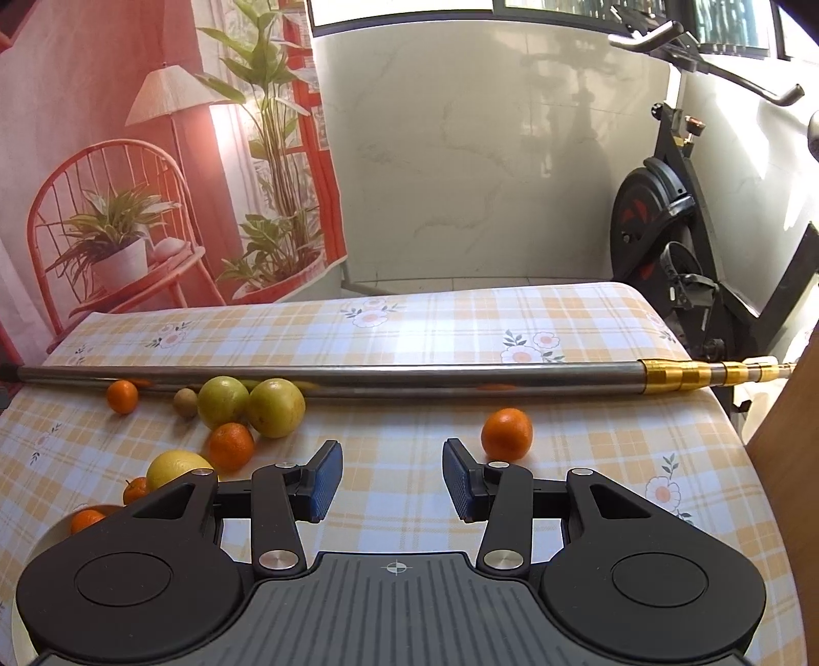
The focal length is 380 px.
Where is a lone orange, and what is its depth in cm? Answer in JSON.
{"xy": [507, 433], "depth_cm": 24.0}
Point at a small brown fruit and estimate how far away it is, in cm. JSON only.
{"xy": [185, 402], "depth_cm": 31.7}
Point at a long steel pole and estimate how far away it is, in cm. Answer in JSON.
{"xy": [389, 379], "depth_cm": 30.3}
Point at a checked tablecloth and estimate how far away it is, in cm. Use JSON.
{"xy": [410, 318], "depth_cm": 41.3}
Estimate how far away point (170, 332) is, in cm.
45.9
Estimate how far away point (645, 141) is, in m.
1.001
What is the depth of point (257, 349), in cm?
40.1
